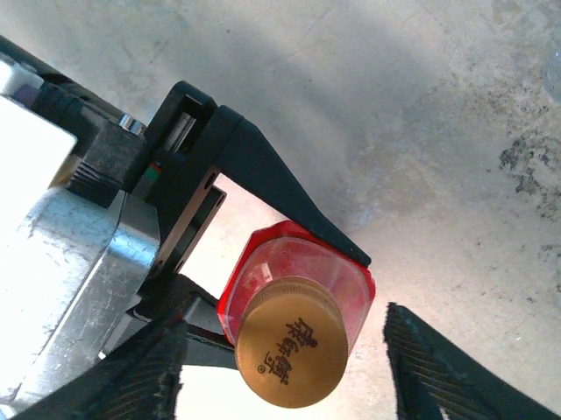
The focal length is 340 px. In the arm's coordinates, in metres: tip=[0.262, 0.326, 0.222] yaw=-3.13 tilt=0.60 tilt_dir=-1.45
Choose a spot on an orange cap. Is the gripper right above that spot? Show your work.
Orange cap: pixel (290, 353)
Spot straight below the gripper: (285, 324)
Offset right in the picture ≈ 0.002 m
Offset up in the picture ≈ -0.005 m
Picture right, in the arm's axes = (cos(yaw), sin(yaw)) = (cos(-3.13), sin(-3.13)) = (-1.000, -0.012)
Picture up, in the arm's axes = (-sin(yaw), cos(yaw)) = (0.012, -1.000)
Move = offset right × picture right + offset up × picture up = 0.002 × (-1.000, -0.012) + (-0.005) × (0.012, -1.000) = (-0.002, 0.005) m
Goal = tip + move = (0.262, 0.326) + (-0.002, 0.005) = (0.260, 0.331) m
Length of the move = √((-0.002)² + 0.005²) = 0.005 m
Lined up (within 0.02 m)? 0.005 < 0.02, so yes
